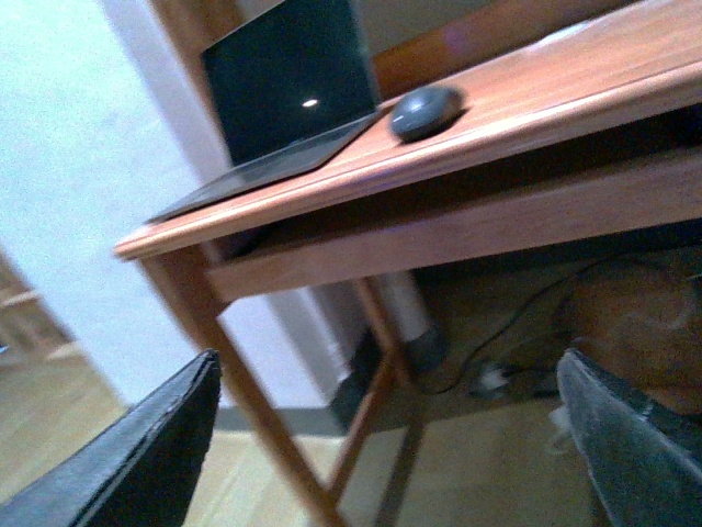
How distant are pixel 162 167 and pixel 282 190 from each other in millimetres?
486

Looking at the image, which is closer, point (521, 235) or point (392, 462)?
point (521, 235)

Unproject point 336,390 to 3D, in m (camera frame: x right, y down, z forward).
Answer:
(-0.037, 0.298, 1.071)

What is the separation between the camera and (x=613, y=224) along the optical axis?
0.305 meters

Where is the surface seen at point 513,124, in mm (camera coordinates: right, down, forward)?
(111, -98, 297)

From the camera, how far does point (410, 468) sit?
0.928 metres

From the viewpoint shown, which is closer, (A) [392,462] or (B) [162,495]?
(B) [162,495]

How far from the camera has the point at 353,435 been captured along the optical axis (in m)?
0.951

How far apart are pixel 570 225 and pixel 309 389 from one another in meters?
0.798

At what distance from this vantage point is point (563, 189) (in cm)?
31.5

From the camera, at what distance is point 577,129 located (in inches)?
11.04

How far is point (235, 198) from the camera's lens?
1.577ft

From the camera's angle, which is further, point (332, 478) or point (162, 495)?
point (332, 478)

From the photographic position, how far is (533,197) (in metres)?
0.325

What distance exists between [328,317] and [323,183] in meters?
0.712

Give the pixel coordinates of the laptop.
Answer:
(285, 92)

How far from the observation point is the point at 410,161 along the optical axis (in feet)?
1.093

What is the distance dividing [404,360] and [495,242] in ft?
2.648
